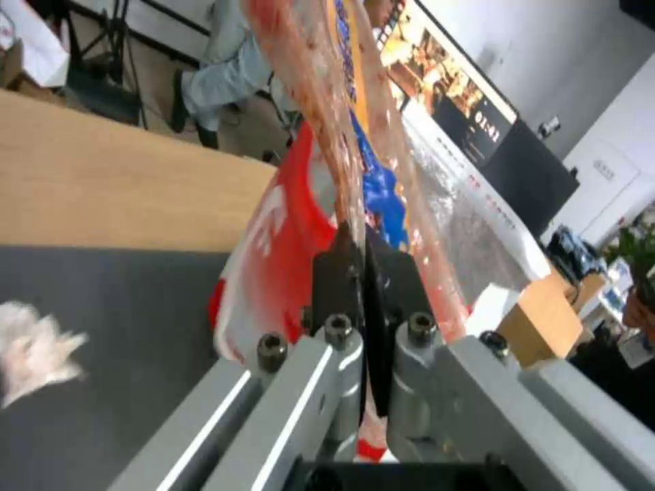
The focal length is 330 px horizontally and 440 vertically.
1. From the camera, how far is the spot at pixel <472, 96>?
A. 2.360 m B. 1.381 m
B.
2. Tell me the distance from the viewpoint to the spot at pixel <472, 114>.
A. 5.134 m B. 1.393 m C. 2.152 m D. 3.324 m
B.
3. Range to the red bag seen at <273, 232>?
A. 0.600 m B. 1.279 m C. 0.282 m
C.
4. i need the depth for the spot at pixel <168, 38>
A. 3.832 m B. 2.638 m C. 5.568 m
B.
5. Find which of the spot at pixel <44, 321> and the spot at pixel <102, 216> lies farther from the camera.
A. the spot at pixel <44, 321> B. the spot at pixel <102, 216>
B.
6. Depth of the spot at pixel <495, 269> from the viewer?
A. 0.816 m B. 0.436 m C. 1.525 m
B.
7. What's the range from the camera to the spot at pixel <477, 31>?
A. 2.318 m B. 1.364 m C. 3.940 m D. 6.698 m
C.
8. What distance separates the spot at pixel <168, 38> from the red bag seen at <273, 232>?
A. 1.357 m B. 2.929 m
B.
